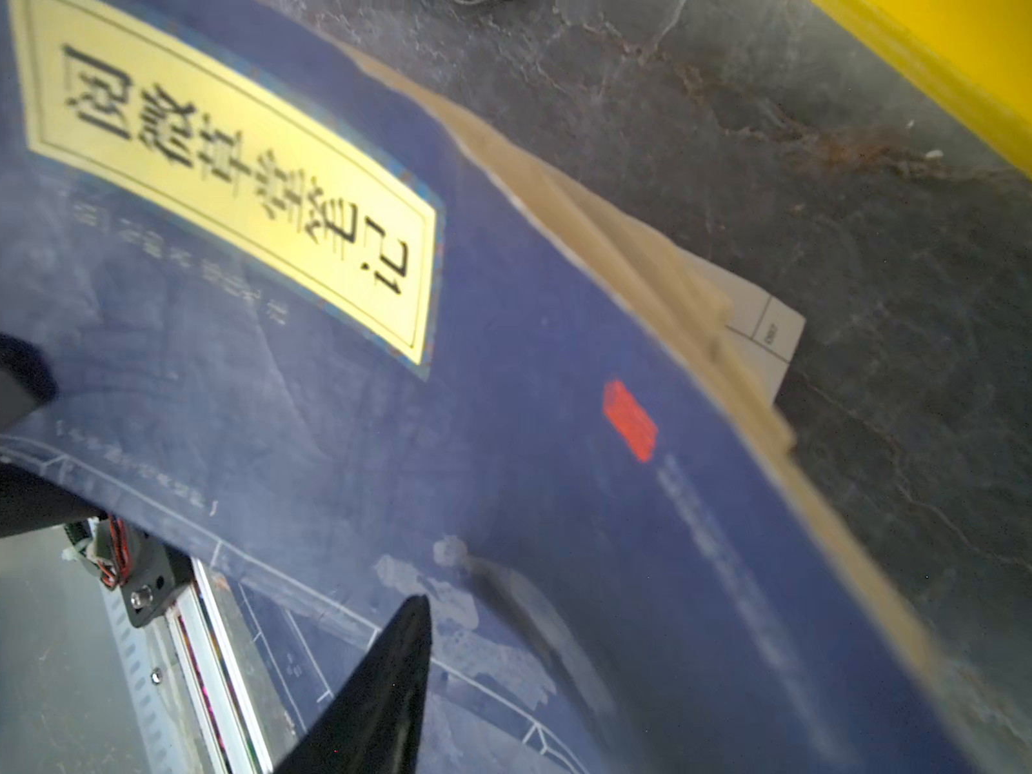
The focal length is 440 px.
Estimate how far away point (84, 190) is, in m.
0.084
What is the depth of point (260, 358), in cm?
9.7
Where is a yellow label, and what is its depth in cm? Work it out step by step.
Pixel: (137, 108)
Opposite edges: (193, 222), (267, 90)
Size in pixels = √((267 − 193)² + (222 − 90)²) = 151 px
Real size ≈ 2.8 cm
Depth = focal length × real size ÷ size in pixels = 440 × 2.8 ÷ 151 = 8.2 cm
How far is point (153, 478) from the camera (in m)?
0.114
